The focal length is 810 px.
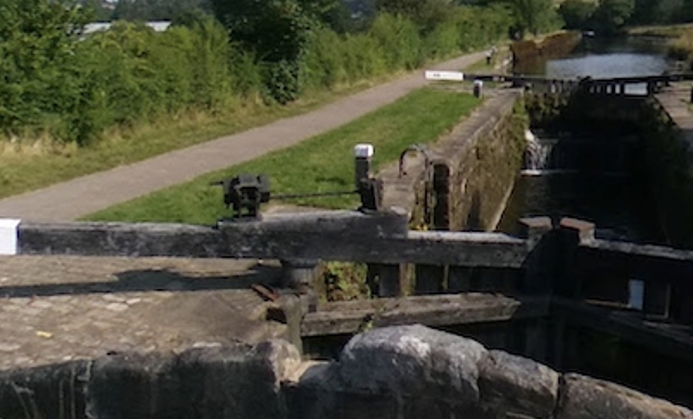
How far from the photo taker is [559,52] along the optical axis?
52763 mm

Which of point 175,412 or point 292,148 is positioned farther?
point 292,148

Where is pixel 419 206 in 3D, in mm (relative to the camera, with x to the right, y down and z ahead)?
(812, -31, 9092)

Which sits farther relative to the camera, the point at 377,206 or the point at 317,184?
the point at 317,184

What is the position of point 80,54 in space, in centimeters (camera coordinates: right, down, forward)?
(-416, -242, 1269)

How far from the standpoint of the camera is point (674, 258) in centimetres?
533

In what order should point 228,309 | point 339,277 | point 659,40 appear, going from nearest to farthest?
1. point 228,309
2. point 339,277
3. point 659,40

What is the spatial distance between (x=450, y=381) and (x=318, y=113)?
49.1 feet

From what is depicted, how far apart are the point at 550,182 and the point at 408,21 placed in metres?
14.7

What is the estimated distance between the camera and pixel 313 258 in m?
5.41

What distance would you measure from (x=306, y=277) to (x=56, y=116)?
7822mm

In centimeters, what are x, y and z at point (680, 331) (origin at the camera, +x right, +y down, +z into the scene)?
(215, 79, 527)

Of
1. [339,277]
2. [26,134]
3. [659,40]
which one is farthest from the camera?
[659,40]

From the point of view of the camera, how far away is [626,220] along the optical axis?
49.3 feet

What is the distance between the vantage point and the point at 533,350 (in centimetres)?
590

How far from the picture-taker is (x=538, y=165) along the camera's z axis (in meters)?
19.6

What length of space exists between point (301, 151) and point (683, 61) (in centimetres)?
3290

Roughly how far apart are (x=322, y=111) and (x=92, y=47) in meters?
5.64

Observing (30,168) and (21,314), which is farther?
(30,168)

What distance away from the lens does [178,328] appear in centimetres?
501

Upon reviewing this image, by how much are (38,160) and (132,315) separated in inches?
261

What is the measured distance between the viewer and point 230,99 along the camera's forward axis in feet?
54.4

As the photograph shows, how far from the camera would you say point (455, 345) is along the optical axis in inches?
99.0
